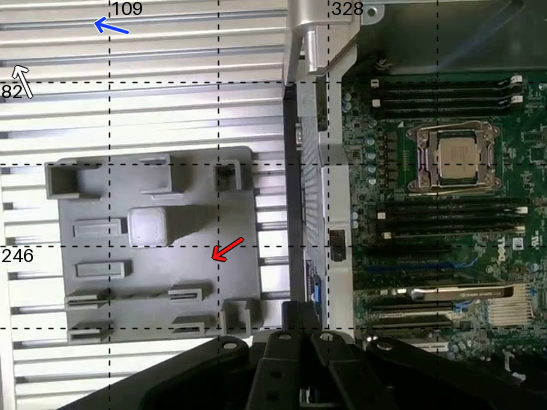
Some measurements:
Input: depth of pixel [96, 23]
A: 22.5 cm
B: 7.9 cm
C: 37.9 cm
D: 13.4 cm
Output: C: 37.9 cm
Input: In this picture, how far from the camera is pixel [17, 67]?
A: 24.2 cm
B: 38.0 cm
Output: B: 38.0 cm
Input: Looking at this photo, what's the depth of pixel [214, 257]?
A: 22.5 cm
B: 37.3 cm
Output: B: 37.3 cm
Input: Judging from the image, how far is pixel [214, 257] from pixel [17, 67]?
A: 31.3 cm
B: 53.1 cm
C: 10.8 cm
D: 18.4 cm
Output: A: 31.3 cm
